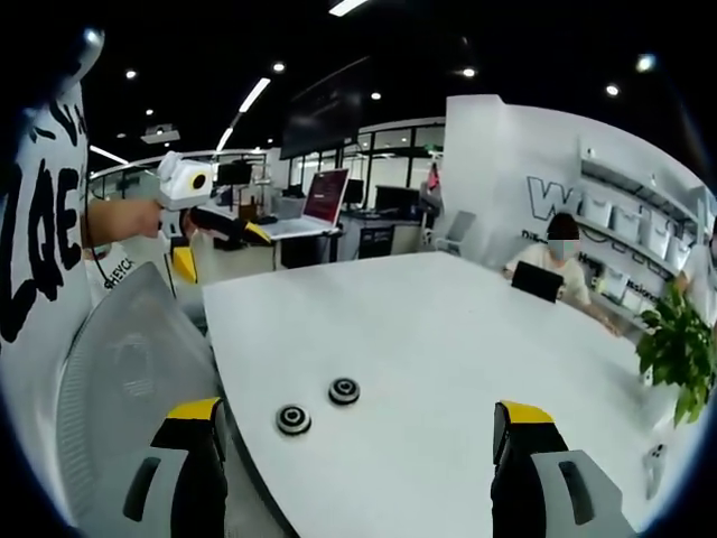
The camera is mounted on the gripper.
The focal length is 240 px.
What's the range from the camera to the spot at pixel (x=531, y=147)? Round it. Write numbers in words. One hundred sixty-eight centimetres
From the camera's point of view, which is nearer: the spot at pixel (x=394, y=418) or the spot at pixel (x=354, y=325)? The spot at pixel (x=394, y=418)
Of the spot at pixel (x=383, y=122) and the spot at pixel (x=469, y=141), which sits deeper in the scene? The spot at pixel (x=383, y=122)
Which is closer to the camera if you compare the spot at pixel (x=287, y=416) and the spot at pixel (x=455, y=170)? The spot at pixel (x=287, y=416)
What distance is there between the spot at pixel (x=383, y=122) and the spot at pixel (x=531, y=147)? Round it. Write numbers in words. Two hundred forty-eight centimetres
